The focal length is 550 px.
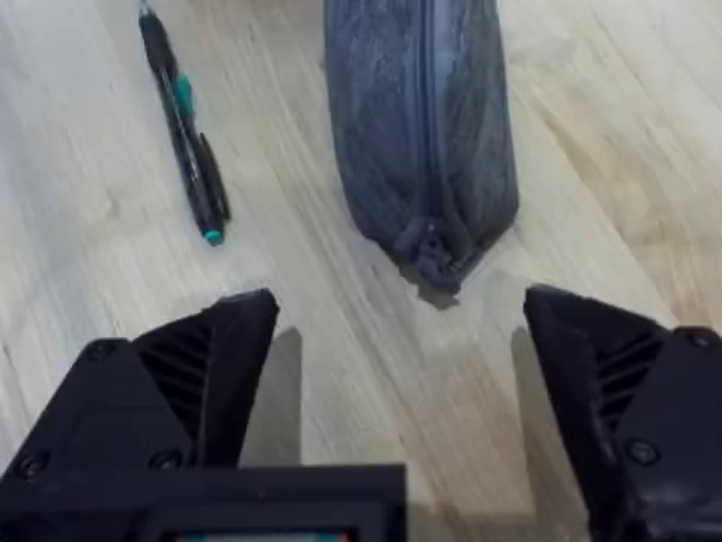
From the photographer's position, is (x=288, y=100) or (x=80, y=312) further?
(x=288, y=100)

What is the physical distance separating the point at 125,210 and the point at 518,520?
0.226 metres

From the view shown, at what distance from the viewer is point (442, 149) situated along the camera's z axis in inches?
7.61

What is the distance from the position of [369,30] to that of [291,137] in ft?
0.258

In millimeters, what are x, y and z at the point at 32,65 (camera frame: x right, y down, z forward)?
(-170, -107, 296)

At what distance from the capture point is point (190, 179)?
10.45 inches

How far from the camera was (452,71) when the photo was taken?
7.41 inches

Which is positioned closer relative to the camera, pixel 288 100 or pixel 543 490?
pixel 543 490

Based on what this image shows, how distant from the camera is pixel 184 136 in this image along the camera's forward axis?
27.4 cm

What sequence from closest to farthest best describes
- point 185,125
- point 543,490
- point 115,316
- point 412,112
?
point 412,112 < point 543,490 < point 115,316 < point 185,125

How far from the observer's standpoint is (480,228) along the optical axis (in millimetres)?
225

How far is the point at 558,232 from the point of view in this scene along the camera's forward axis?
10.34 inches

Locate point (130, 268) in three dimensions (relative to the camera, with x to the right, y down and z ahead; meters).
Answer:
(-0.106, -0.001, 0.262)

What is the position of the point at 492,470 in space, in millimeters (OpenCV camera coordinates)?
(56, 85, 231)

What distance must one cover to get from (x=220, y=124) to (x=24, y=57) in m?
0.111

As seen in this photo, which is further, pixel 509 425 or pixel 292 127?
pixel 292 127

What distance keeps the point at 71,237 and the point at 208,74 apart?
0.107 metres

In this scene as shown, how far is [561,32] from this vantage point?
0.980 ft

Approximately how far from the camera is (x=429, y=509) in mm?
227

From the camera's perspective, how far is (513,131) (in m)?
0.280

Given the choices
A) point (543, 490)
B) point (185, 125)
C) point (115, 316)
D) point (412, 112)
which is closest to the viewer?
point (412, 112)

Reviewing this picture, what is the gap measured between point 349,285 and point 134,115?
14.2 centimetres

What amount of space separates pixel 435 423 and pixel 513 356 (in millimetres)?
47
